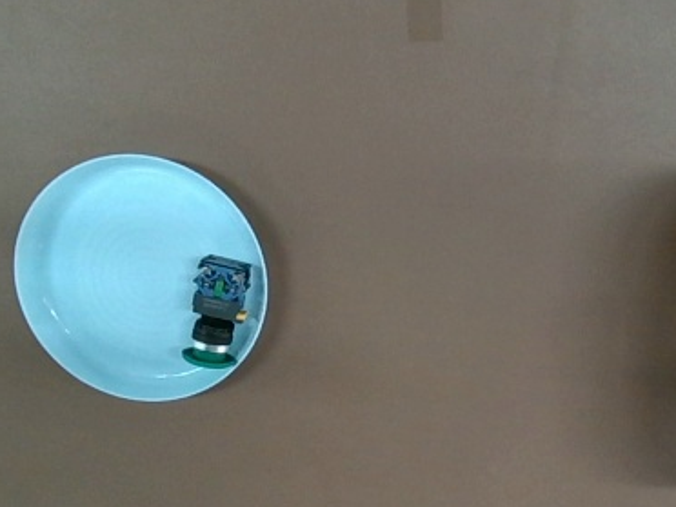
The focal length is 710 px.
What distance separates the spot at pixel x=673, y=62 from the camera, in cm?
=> 48.2
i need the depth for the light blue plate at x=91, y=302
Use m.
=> 0.555
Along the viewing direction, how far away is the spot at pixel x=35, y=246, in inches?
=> 21.4
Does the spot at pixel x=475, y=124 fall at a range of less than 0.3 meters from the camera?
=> Nope.
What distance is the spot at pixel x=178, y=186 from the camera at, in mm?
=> 531
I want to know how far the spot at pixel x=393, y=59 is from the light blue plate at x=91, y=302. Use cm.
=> 29.0
